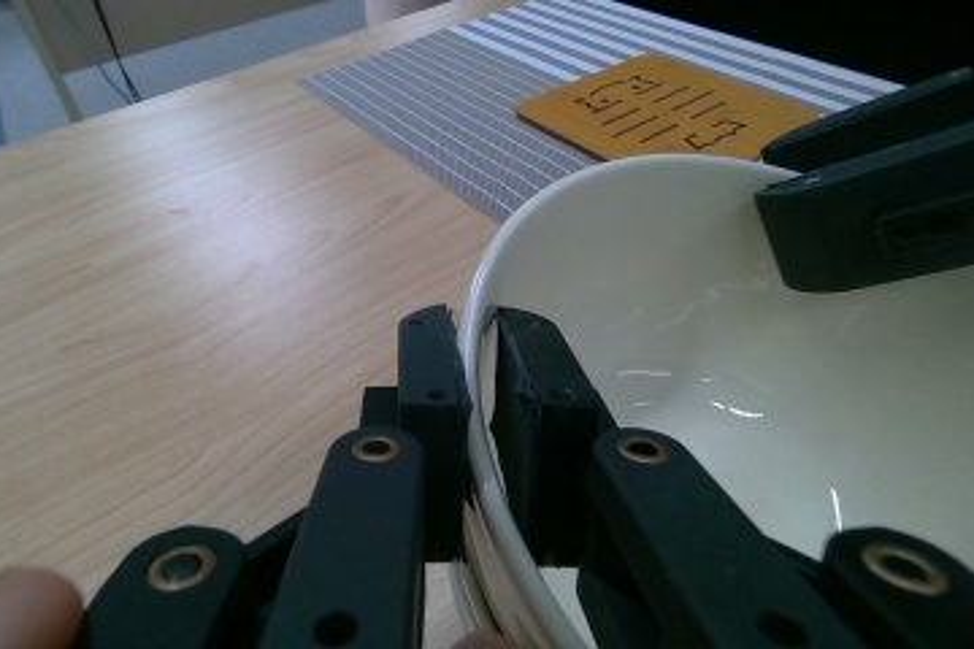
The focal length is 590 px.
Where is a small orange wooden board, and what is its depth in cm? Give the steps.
Position in the image: (656, 104)
Endpoints: (520, 106), (807, 106)
Apparent size = 807 - 520 = 287 px
True size ≈ 18.1 cm
Distance = focal length · true size / apparent size = 590 · 18.1 / 287 = 37.2 cm
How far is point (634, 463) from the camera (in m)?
0.066
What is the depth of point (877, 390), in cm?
14.6
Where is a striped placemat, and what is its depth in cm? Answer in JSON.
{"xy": [431, 93], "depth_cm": 42.8}
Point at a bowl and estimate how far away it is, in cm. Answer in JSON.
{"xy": [821, 393], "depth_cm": 15.2}
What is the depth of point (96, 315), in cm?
28.7
